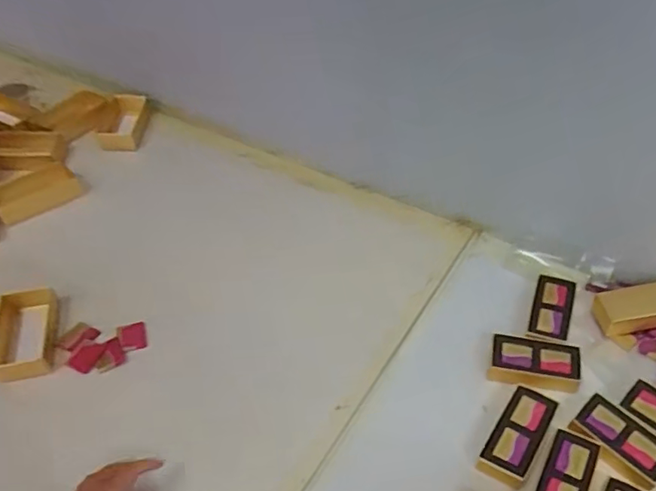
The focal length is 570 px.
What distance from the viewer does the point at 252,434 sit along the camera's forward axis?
66.8cm

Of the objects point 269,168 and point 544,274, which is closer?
point 544,274

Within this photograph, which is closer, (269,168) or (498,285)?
(498,285)

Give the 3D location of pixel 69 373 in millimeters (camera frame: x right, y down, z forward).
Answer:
(-301, 160, 748)

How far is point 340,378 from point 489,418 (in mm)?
198

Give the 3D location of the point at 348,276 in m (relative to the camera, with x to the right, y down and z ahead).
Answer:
(0.034, 0.046, 0.820)

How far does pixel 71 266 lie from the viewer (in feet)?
2.886

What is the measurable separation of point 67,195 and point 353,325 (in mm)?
512

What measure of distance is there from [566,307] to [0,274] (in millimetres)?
764

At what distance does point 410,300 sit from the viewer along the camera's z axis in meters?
0.780

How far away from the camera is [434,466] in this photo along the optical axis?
23.77 inches

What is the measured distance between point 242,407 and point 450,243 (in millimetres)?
383

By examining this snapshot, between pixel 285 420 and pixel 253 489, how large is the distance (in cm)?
9.0

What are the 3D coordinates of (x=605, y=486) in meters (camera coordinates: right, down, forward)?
(0.296, 0.258, 0.537)

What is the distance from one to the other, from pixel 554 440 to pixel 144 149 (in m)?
0.797

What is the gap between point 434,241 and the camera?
33.67 inches

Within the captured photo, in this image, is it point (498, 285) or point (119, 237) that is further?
point (119, 237)

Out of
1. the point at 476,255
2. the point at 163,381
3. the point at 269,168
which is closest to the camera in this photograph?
the point at 163,381

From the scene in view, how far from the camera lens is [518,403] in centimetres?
62.1

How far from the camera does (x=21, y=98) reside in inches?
46.36

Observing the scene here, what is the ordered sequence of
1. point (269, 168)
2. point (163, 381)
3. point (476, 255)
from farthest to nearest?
point (269, 168)
point (476, 255)
point (163, 381)

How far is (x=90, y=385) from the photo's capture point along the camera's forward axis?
0.729 m

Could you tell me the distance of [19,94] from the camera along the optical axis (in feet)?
3.879
